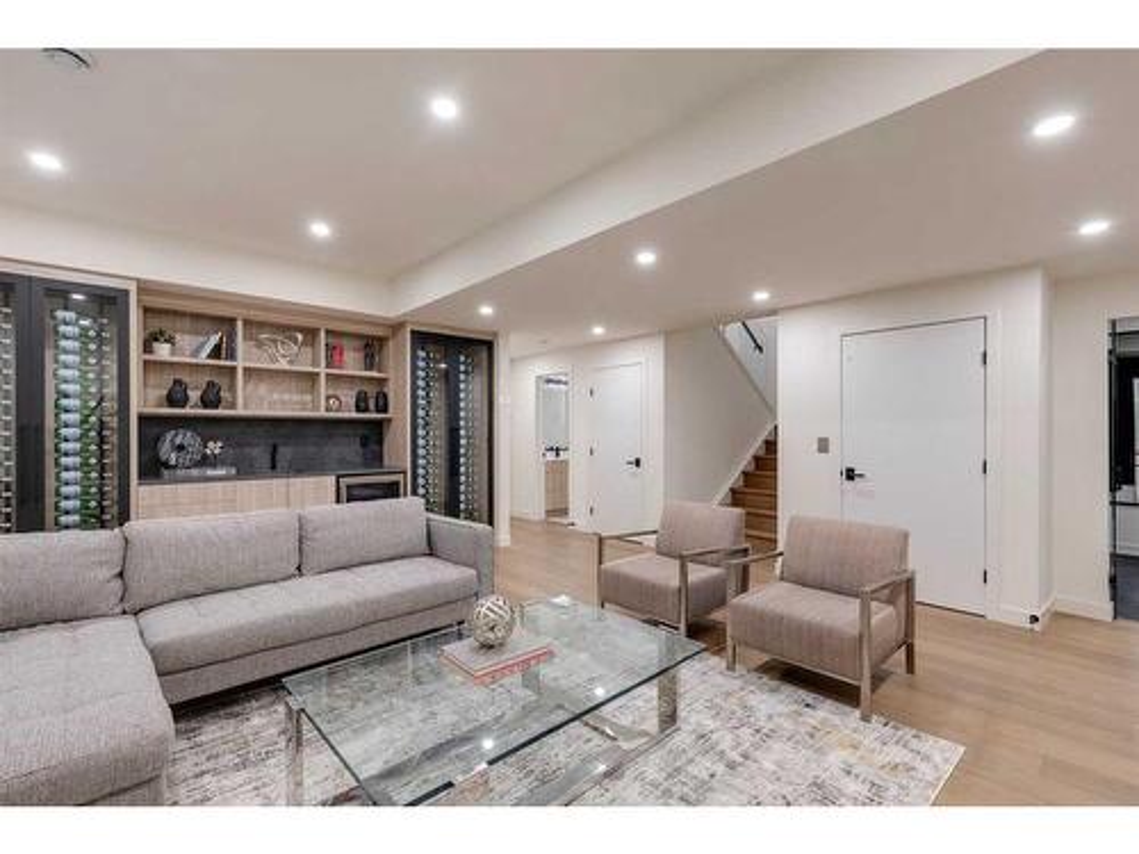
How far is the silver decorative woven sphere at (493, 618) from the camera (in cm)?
203.9
